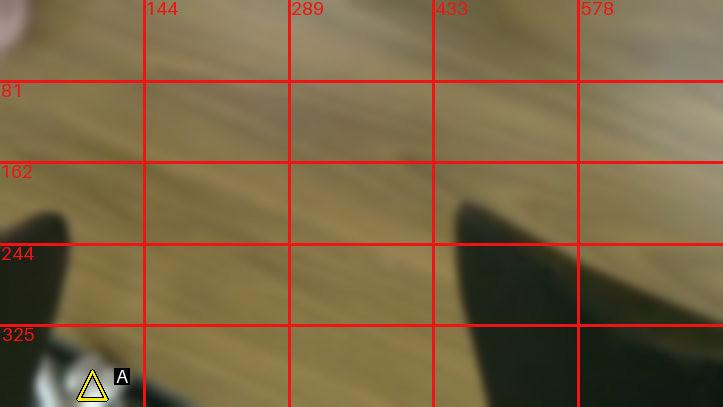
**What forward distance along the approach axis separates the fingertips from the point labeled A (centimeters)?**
Estimated 4.3 cm.

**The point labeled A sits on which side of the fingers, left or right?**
Going by the photo, left.

